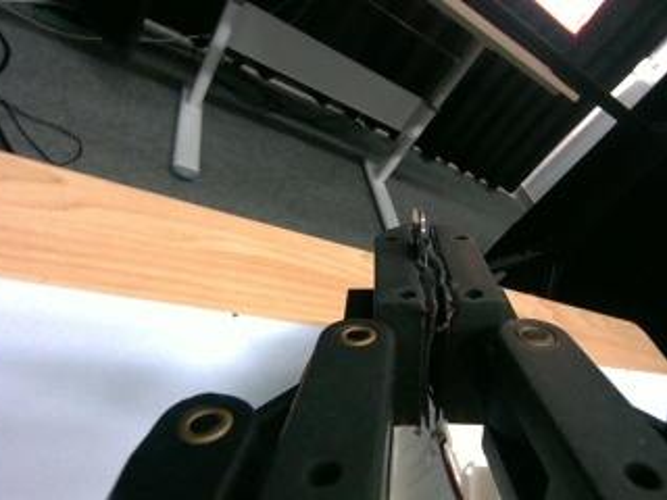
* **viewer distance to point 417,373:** 82 mm.
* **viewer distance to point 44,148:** 1145 mm.
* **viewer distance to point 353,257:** 343 mm.
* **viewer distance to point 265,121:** 1792 mm.
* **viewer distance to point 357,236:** 1563 mm.
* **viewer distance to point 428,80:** 1962 mm.
